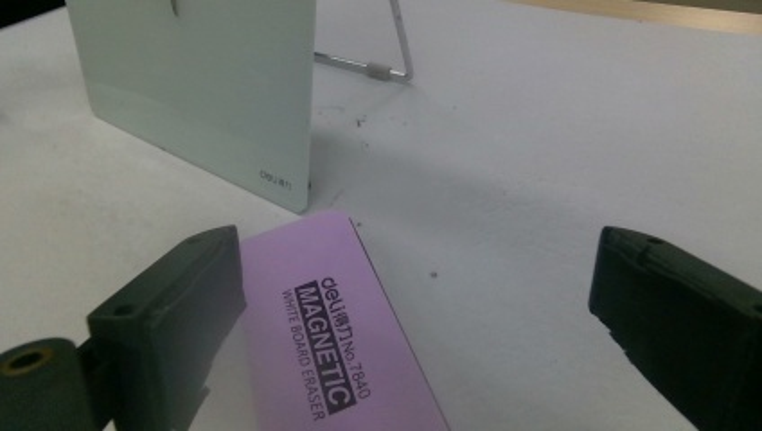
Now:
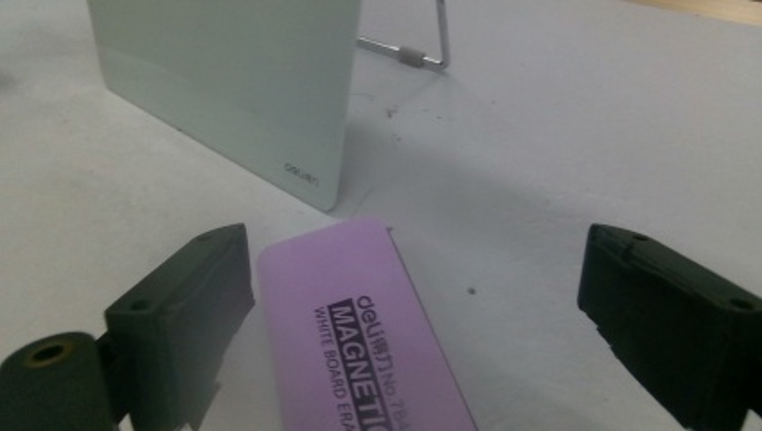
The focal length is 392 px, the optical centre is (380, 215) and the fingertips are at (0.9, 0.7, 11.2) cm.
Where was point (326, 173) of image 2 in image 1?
[297, 177]
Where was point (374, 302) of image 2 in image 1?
[337, 282]
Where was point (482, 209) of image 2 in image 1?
[444, 202]
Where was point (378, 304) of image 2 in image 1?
[340, 284]
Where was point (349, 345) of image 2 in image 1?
[313, 320]
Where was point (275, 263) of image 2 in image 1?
[247, 254]
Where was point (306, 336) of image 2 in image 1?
[276, 318]
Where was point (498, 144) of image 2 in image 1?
[460, 144]
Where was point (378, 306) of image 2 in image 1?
[340, 286]
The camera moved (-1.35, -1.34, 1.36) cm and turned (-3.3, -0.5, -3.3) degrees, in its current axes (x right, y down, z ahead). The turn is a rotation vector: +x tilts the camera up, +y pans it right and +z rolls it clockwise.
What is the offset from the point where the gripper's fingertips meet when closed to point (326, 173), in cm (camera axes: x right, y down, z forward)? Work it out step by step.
In image 1: (297, 177)
Lens distortion: small
Without the rotation = (297, 177) rotated by (3.3, 0.5, 3.3) degrees = (303, 149)
Disparity in y = 149 - 173 = -24 px
Pixels from centre = 149 - 215 = -66 px
Depth = (focal length * move down - pixels from centre * move ahead) / disparity = (392 * (-1.34) - (-66) * 1.36) / (-24) = (-525.28 - (-89.76)) / (-24) = -435.52 / (-24) = 18.1 cm
Right of the camera = (x - centre x) * depth / focal length = (326 - 380) * 18.1 / 392 = -2.5 cm
Down from the camera = (y - centre y) * depth / focal length = (173 - 215) * 18.1 / 392 = -1.9 cm
From the fingertips = (right, down, depth) - fingertips = (-2.5, -1.9, 18.1) - (0.9, 0.7, 11.2) = (-3.4, -2.6, 6.9) cm
Between the fingers? no
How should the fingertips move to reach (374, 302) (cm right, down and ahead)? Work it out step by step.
In image 1: (337, 282)
Lens distortion: small
Without the rotation = (337, 282) rotated by (3.3, 0.5, 3.3) degrees = (338, 256)
Disparity in y = 256 - 302 = -46 px
Pixels from centre = 256 - 215 = 41 px
Depth = (focal length * move down - pixels from centre * move ahead) / disparity = (392 * (-1.34) - 41 * 1.36) / (-46) = (-525.28 - 55.76) / (-46) = -581.04 / (-46) = 12.6 cm
Right of the camera = (x - centre x) * depth / focal length = (374 - 380) * 12.6 / 392 = -0.2 cm
Down from the camera = (y - centre y) * depth / focal length = (302 - 215) * 12.6 / 392 = 2.8 cm
From the fingertips = (right, down, depth) - fingertips = (-0.2, 2.8, 12.6) - (0.9, 0.7, 11.2) = (-1.1, 2.1, 1.4) cm
Between the fingers? no
